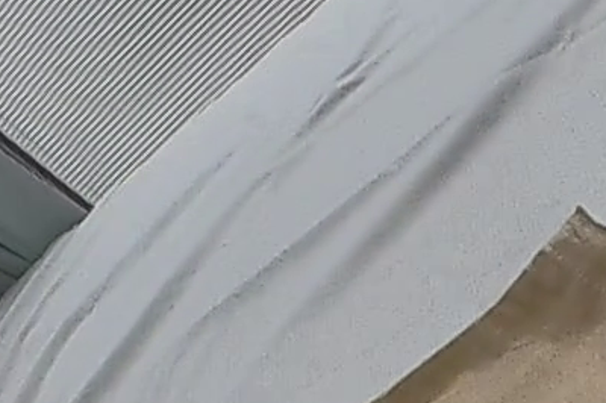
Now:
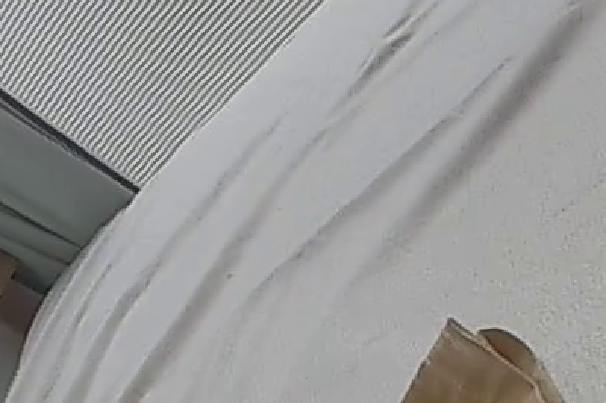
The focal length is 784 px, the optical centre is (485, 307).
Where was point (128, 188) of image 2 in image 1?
[80, 206]
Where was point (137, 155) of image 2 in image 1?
[91, 173]
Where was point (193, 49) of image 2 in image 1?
[153, 72]
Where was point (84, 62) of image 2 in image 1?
[44, 78]
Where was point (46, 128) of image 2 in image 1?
[2, 141]
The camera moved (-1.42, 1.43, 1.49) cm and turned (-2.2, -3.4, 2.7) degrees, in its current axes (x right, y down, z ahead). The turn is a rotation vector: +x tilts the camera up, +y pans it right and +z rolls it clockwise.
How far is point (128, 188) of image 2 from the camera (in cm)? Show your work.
Same point in image 1: (80, 206)
Lens distortion: too large to triangulate
Estimated depth ≈ 130.7 cm
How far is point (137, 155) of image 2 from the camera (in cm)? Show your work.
Same point in image 1: (91, 173)
Lens distortion: too large to triangulate
Estimated depth ≈ 133.3 cm
